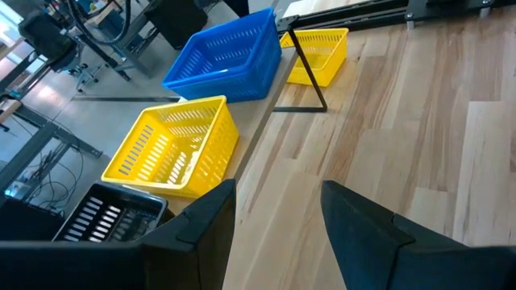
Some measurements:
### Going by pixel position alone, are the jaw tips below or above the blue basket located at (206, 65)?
below

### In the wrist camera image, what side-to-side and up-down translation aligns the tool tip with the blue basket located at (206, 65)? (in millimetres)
100 millimetres to the left / 35 millimetres up

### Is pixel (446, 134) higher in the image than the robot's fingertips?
yes

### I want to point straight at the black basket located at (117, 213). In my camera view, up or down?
down

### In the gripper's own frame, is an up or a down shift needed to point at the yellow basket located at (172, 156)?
down

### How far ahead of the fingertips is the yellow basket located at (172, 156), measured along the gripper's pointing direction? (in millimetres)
266 millimetres

